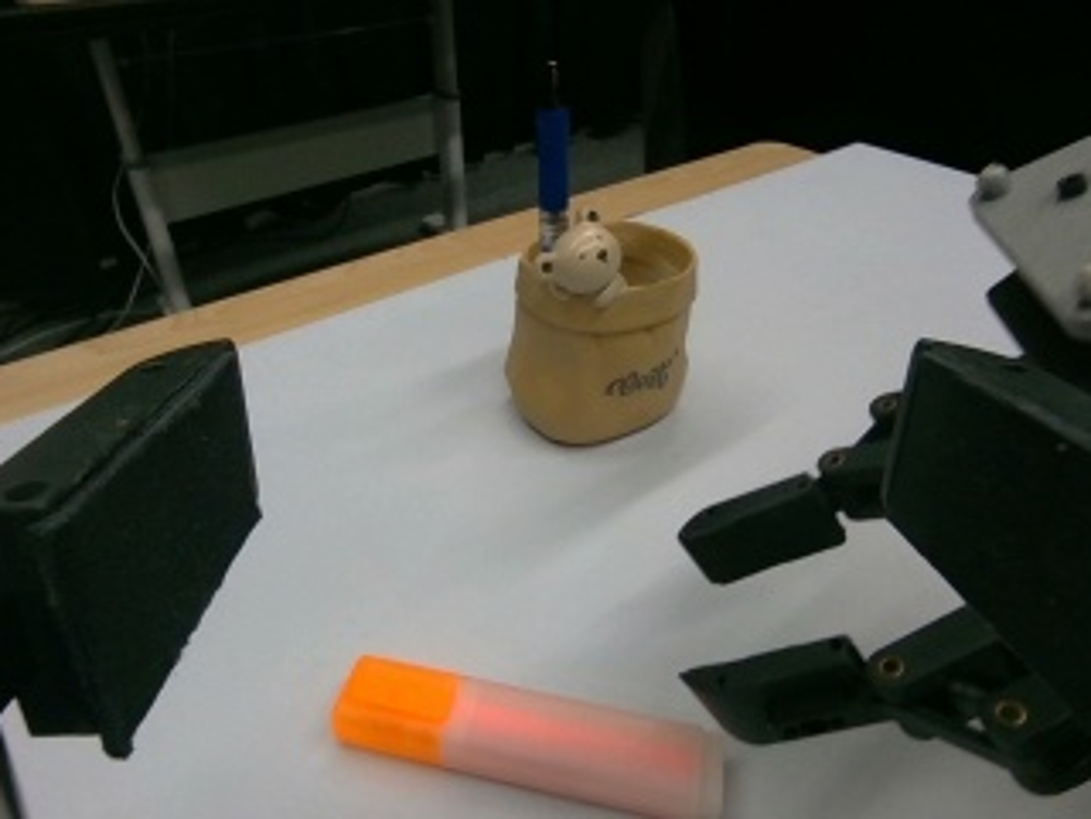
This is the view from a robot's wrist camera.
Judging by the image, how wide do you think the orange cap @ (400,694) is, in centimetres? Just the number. 3.2
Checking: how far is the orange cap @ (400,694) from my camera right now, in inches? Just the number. 8.8
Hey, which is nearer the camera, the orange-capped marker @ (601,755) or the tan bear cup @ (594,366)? orange-capped marker
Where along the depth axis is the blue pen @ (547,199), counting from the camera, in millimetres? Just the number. 289
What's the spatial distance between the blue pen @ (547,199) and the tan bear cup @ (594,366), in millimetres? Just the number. 71
